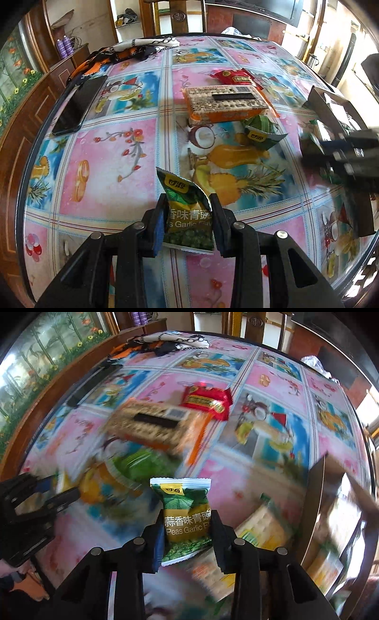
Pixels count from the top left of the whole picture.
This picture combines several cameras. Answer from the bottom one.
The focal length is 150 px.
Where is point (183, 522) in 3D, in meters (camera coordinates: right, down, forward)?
(-0.002, 0.035, 0.103)

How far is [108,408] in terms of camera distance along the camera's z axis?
0.671 feet

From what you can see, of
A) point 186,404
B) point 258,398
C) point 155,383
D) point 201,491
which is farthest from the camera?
point 155,383

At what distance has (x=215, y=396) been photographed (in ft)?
0.562

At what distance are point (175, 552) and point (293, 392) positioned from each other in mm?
325

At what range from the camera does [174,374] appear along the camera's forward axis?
0.728 ft

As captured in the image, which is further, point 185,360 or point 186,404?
point 185,360

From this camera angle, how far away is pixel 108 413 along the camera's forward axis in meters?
0.200

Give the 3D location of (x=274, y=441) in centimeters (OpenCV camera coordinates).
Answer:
(10.9, -4.3, 15.6)

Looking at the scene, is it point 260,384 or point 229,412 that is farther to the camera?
point 260,384

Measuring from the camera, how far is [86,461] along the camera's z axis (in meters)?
0.168

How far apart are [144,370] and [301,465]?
0.333 metres

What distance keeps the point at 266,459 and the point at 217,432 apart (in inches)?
2.61

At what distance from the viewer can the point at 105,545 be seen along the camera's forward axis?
0.127 m

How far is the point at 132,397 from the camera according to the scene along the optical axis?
207 millimetres

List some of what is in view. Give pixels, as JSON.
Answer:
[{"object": "yellow-green cracker pack", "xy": [262, 525]}, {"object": "cardboard box", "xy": [318, 492]}]

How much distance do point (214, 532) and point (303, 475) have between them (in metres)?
0.140

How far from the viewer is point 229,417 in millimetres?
171
